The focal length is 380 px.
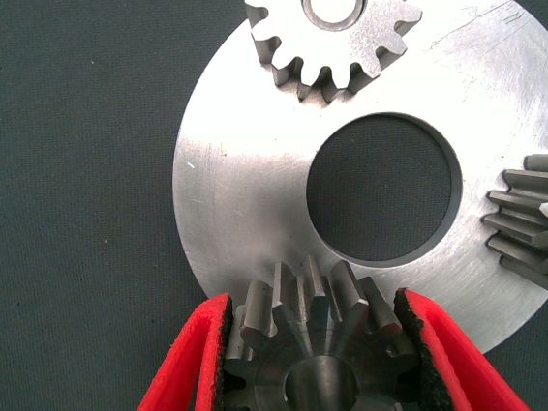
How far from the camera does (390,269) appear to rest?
0.410 ft

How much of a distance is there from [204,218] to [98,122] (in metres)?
0.047

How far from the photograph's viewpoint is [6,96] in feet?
0.404

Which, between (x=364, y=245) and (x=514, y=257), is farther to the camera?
(x=364, y=245)

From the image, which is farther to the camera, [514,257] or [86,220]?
[86,220]

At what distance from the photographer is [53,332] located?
134mm

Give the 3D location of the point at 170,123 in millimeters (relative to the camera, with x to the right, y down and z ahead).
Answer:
(-34, -27, 123)

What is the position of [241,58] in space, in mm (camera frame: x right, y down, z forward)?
(-10, -45, 115)

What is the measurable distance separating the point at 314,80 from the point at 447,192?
0.219 feet

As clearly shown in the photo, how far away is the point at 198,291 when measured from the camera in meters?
0.131

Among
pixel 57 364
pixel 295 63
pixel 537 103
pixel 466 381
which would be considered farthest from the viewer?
pixel 57 364

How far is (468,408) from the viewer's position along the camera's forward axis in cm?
6.0

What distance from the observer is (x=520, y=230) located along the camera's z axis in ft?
0.342

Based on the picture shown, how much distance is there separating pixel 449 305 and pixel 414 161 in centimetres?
5.1

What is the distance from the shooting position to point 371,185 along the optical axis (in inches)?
4.95

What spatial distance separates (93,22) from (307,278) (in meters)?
0.105

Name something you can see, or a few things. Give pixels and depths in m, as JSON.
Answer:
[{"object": "flat silver disc", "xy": [248, 220], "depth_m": 0.122}]

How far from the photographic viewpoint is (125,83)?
122mm
